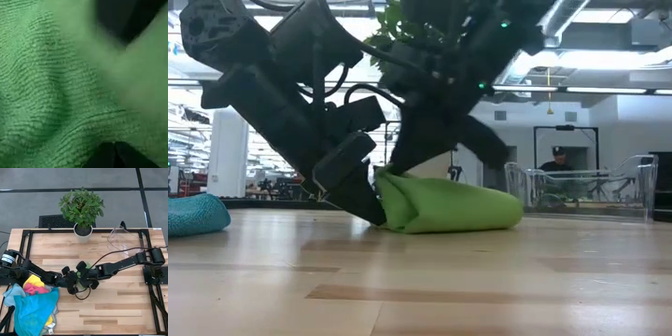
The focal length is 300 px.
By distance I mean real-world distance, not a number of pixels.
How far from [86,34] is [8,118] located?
0.167ft

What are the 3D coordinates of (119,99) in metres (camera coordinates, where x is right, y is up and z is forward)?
(0.014, -0.007, 0.118)

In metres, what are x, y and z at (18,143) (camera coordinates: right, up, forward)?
(-0.024, -0.021, 0.106)

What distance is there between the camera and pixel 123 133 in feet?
0.37

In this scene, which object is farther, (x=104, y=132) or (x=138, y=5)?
(x=104, y=132)

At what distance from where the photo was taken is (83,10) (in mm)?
140

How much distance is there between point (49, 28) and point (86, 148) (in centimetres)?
5.6

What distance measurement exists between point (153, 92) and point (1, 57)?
0.07m

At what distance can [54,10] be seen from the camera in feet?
0.46

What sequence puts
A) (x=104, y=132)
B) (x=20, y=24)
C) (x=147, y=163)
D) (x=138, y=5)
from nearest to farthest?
(x=138, y=5), (x=147, y=163), (x=104, y=132), (x=20, y=24)

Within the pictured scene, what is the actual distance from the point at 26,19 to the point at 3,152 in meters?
0.06

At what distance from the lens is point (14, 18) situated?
0.14 m

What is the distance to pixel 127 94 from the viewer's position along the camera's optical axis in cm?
11.9

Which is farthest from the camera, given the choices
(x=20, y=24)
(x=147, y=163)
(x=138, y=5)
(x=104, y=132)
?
(x=20, y=24)

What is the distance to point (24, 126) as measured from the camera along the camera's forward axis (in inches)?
4.27

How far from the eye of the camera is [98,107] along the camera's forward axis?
0.382 ft

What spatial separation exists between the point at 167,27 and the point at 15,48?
2.64 inches

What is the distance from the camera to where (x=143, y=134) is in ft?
0.37

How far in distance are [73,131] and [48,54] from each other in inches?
1.39

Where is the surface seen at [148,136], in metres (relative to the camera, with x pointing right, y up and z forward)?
(0.024, -0.020, 0.111)

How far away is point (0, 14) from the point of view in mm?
141

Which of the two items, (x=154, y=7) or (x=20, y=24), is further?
(x=20, y=24)
